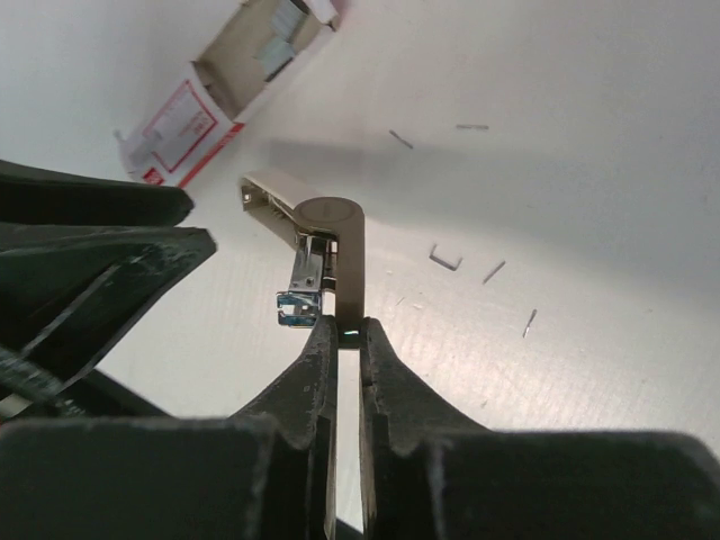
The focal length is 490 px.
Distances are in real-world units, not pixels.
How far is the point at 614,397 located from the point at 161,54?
0.269 metres

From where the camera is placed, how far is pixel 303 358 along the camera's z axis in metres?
0.107

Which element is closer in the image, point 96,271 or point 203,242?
point 96,271

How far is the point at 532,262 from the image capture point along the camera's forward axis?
0.625ft

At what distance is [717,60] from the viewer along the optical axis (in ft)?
0.503

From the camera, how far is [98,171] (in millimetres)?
291

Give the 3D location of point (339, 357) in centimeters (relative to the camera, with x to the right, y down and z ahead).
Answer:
(-0.5, 1.9, 10.7)

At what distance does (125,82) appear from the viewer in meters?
0.268

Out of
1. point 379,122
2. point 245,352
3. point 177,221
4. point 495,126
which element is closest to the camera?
point 495,126

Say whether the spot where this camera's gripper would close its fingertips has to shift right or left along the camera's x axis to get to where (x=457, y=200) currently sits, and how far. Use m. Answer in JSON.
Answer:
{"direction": "right", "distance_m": 0.043}

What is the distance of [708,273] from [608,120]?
63mm

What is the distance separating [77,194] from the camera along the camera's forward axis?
199 millimetres

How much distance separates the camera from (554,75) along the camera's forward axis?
17.4 cm

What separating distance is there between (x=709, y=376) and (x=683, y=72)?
0.105m

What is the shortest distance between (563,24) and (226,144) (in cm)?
16.0

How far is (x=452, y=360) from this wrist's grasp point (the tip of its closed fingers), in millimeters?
81

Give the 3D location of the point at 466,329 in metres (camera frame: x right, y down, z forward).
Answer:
(0.045, 0.025, 0.208)

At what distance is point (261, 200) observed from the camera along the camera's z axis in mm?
204

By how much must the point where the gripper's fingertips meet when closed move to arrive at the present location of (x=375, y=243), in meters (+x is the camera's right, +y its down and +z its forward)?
(0.010, -0.029, 0.070)

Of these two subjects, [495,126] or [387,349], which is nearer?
[387,349]

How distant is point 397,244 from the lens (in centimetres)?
21.4

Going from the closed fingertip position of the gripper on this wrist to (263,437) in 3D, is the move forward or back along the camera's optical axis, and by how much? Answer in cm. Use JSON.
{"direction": "back", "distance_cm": 11.6}

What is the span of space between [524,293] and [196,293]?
0.586 ft

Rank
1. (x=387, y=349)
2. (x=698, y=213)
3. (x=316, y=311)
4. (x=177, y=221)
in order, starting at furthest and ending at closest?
(x=177, y=221) > (x=698, y=213) > (x=316, y=311) > (x=387, y=349)

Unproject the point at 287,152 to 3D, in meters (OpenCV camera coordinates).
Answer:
(-0.035, -0.056, 0.230)

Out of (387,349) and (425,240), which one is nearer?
(387,349)

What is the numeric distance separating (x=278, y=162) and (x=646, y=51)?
0.155 m
